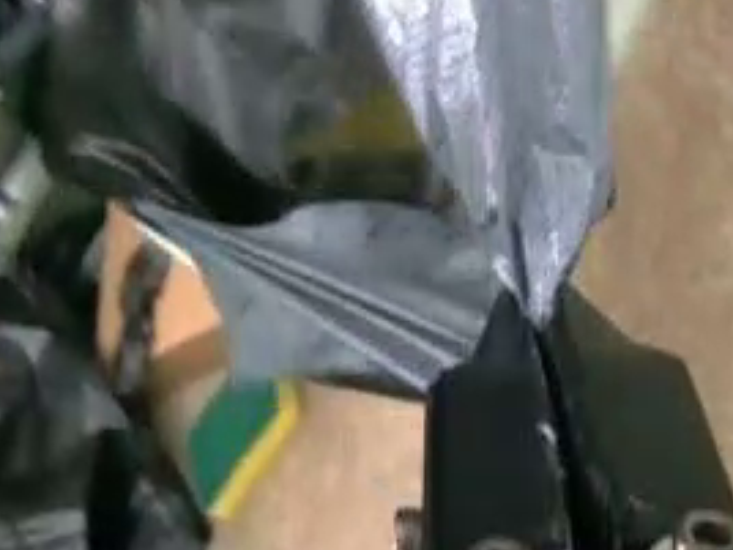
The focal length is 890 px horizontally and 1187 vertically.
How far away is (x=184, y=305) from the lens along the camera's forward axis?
2.606ft

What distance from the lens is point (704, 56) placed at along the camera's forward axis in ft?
1.83

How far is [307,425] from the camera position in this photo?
72.4cm

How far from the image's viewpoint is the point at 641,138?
576mm

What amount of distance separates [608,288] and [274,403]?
294mm

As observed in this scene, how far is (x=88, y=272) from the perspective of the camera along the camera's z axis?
90.3 centimetres

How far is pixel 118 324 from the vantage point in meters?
0.86

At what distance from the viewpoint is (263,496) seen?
0.74 m

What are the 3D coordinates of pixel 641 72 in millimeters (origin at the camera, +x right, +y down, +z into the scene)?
(184, -102, 587)

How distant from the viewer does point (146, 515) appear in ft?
2.52

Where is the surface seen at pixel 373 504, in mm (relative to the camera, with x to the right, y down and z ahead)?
(5, 128, 661)

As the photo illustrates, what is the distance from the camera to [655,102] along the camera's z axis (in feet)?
1.89

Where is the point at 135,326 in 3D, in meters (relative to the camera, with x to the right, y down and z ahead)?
(-0.209, 0.036, 0.829)
